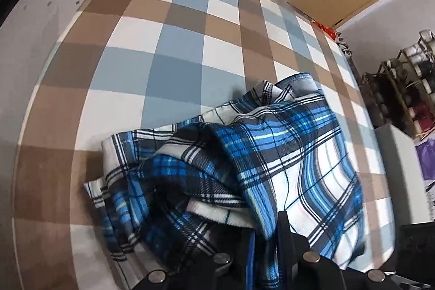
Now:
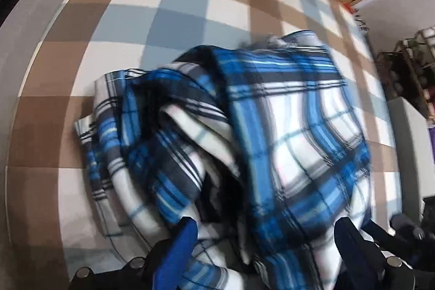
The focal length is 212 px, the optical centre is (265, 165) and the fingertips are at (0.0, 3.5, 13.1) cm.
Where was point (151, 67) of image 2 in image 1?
[153, 121]
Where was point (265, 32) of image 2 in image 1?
[259, 78]
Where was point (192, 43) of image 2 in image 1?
[190, 94]
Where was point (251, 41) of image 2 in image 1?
[246, 88]
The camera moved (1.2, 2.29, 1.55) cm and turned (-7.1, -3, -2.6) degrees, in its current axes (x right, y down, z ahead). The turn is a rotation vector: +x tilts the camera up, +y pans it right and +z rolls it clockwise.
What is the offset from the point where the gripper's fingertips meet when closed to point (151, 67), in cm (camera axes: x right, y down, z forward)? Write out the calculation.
In image 1: (153, 121)
Lens distortion: too large to triangulate
Depth ≈ 16.1 cm
Right of the camera ≈ -10.6 cm
Down from the camera ≈ -9.2 cm
From the fingertips = (right, down, depth) - fingertips = (-10.6, -9.2, 16.1) - (0.0, 3.5, 13.1) = (-10.6, -12.7, 3.0) cm
Between the fingers? no
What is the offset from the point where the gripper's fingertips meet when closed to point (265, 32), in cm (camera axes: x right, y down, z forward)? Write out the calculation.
In image 1: (259, 78)
Lens distortion: too large to triangulate
Depth ≈ 26.2 cm
Right of the camera ≈ 0.0 cm
Down from the camera ≈ -19.2 cm
From the fingertips = (right, down, depth) - fingertips = (0.0, -19.2, 26.2) - (0.0, 3.5, 13.1) = (0.0, -22.7, 13.1) cm
Between the fingers? no
